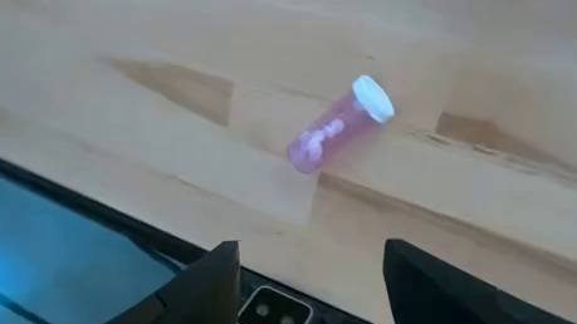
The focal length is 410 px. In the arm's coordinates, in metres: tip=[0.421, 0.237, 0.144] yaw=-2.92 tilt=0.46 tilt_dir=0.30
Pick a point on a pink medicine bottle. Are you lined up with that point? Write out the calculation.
Pink medicine bottle: pixel (337, 123)
Spot straight below the gripper: (412, 132)
Offset right in the image ~ -0.043 m
Offset up in the image ~ 0.000 m
Image right, in the arm's axes = (cos(yaw), sin(yaw)) = (cos(-2.92), sin(-2.92)) = (-0.976, -0.220)
Image up, in the arm's axes = (-sin(yaw), cos(yaw)) = (0.220, -0.976)
Move = offset right * image right + offset up * image up = -0.043 * (-0.976, -0.220) + 0.000 * (0.220, -0.976) = (0.042, 0.009) m
Goal = tip + move = (0.421, 0.237) + (0.042, 0.009) = (0.463, 0.246) m
Distance to move = sqrt(0.042**2 + 0.009**2) = 0.043 m
Lined up (within 0.02 m)? 0.043 >= 0.02, so no
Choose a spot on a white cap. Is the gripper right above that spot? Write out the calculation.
White cap: pixel (373, 98)
Spot straight below the gripper: (412, 132)
Offset right in the image ~ -0.019 m
Offset up in the image ~ 0.021 m
Image right, in the arm's axes = (cos(yaw), sin(yaw)) = (cos(-2.92), sin(-2.92)) = (-0.976, -0.220)
Image up, in the arm's axes = (-sin(yaw), cos(yaw)) = (0.220, -0.976)
Move = offset right * image right + offset up * image up = -0.019 * (-0.976, -0.220) + 0.021 * (0.220, -0.976) = (0.023, -0.016) m
Goal = tip + move = (0.421, 0.237) + (0.023, -0.016) = (0.444, 0.221) m
Distance to move = sqrt(0.023**2 + (-0.016)**2) = 0.028 m
Lined up (within 0.02 m)? 0.028 >= 0.02, so no
